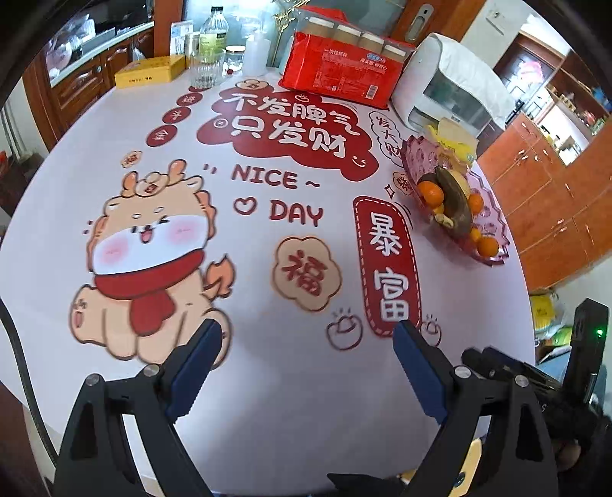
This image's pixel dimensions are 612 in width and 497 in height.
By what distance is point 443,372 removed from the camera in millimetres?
72

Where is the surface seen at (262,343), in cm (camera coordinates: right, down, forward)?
(-4.2, 8.4, 22.3)

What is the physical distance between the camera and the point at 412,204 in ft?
1.224

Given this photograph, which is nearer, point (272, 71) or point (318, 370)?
point (318, 370)

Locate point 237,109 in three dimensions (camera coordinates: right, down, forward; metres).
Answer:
(-0.128, -0.287, 0.372)

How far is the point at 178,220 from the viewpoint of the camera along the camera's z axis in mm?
252

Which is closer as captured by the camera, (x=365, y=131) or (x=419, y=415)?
(x=419, y=415)

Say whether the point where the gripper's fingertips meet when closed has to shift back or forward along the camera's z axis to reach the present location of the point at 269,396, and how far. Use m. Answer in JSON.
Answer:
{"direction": "forward", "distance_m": 0.071}

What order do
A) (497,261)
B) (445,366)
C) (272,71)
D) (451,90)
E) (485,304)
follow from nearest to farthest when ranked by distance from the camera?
1. (445,366)
2. (497,261)
3. (485,304)
4. (451,90)
5. (272,71)

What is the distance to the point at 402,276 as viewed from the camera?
0.988ft

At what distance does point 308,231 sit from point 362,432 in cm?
25.0

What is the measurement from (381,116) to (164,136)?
0.504 m

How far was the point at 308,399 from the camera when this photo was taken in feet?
0.686

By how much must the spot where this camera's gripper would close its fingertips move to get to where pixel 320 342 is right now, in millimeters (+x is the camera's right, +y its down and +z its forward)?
(17, 53, 107)

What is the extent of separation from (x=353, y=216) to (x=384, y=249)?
0.206 feet

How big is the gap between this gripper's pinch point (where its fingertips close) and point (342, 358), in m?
0.134

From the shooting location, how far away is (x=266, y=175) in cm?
31.4

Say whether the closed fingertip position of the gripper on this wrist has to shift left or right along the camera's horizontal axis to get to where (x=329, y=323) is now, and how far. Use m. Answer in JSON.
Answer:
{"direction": "right", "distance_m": 0.028}

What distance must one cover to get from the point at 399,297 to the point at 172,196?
1.057 ft

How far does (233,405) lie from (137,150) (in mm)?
386

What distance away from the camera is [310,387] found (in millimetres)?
215

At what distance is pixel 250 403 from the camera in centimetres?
19.4

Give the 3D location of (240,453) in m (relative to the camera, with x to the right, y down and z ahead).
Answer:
(-0.063, 0.192, 0.167)

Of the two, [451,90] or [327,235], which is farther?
[451,90]

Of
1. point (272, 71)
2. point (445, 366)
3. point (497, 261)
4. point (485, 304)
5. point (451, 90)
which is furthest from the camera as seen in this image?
point (272, 71)

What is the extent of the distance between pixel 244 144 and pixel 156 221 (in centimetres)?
18.3

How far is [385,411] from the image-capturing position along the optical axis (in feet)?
0.720
